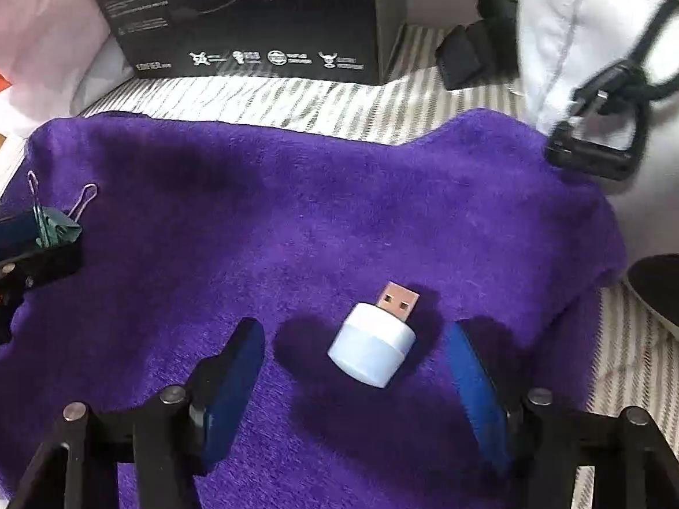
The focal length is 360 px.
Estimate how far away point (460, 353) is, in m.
0.102
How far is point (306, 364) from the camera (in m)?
0.124
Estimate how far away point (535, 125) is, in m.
0.117
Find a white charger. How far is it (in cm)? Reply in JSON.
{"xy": [373, 342], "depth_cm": 10.8}
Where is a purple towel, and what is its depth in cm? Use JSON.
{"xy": [344, 486], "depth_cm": 10.2}
